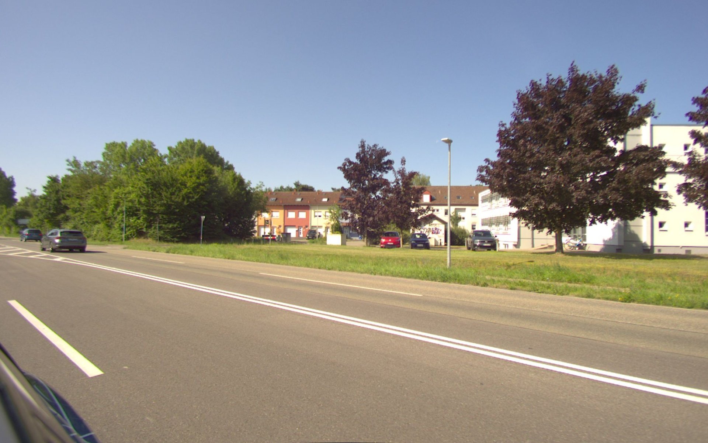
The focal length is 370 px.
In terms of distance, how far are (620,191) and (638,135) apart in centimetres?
1325

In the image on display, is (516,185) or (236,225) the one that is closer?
(516,185)

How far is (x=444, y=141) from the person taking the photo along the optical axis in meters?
15.4

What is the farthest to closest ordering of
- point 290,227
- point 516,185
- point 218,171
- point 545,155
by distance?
1. point 290,227
2. point 218,171
3. point 516,185
4. point 545,155

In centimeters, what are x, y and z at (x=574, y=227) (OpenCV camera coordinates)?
(1221, 37, 1988)

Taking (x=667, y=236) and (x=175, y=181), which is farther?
(x=175, y=181)

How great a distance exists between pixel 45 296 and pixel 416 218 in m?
24.1

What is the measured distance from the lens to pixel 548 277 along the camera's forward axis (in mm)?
12618

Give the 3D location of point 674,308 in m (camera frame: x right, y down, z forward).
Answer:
(6.82, 1.79, 7.70)

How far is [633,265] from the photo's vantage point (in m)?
16.0

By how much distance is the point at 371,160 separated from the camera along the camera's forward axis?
1362 inches

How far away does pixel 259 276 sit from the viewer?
1193 cm

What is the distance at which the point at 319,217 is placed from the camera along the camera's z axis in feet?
242

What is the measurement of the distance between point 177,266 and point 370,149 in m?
23.0

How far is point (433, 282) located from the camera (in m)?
11.6

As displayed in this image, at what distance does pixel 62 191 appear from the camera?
203ft

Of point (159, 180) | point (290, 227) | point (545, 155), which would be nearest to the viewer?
point (545, 155)

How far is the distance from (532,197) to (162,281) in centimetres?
1906

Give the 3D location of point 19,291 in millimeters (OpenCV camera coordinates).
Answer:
(-7841, 1643, 8761)

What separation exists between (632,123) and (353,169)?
68.0ft

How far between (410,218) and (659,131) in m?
19.4

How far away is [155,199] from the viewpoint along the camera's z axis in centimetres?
4052
